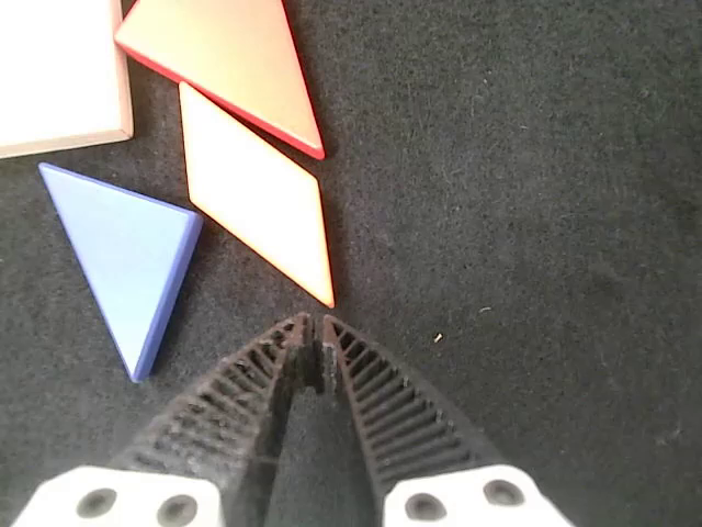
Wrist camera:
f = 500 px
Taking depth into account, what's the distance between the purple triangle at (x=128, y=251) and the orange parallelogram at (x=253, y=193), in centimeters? 3.6 cm
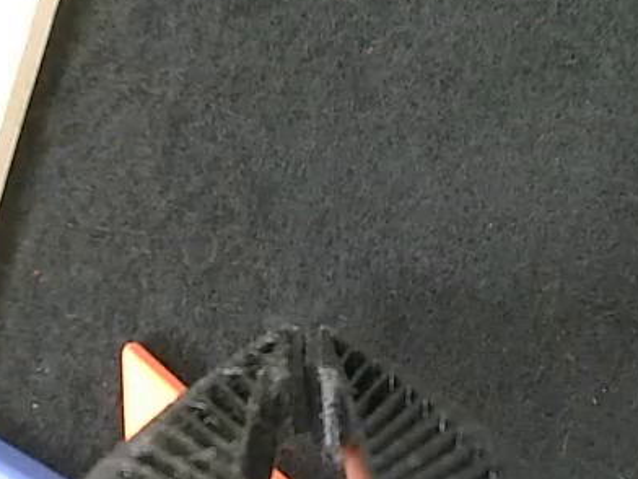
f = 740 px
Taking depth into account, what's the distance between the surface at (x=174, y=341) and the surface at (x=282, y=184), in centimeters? 3.7 cm
